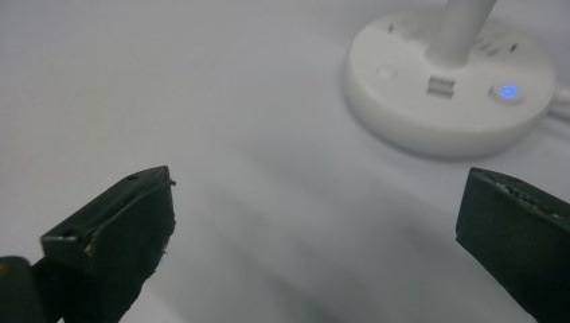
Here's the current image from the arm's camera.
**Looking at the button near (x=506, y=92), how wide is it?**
Looks like 1.7cm.

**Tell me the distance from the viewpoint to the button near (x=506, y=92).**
It's roughly 15.8cm from the lens.

